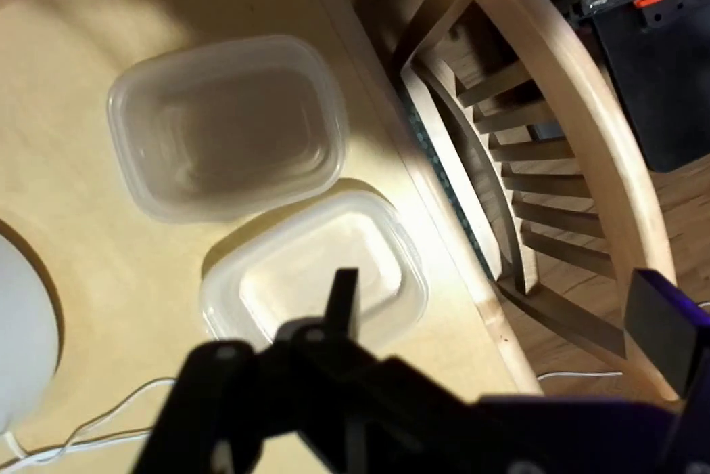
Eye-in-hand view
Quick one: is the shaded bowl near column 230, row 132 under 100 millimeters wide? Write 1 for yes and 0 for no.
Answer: 0
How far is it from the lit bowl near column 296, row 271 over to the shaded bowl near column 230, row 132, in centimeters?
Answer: roughly 16.3 centimeters
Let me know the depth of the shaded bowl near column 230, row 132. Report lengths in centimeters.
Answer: roughly 51.7 centimeters
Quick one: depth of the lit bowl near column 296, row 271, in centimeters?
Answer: roughly 55.1 centimeters
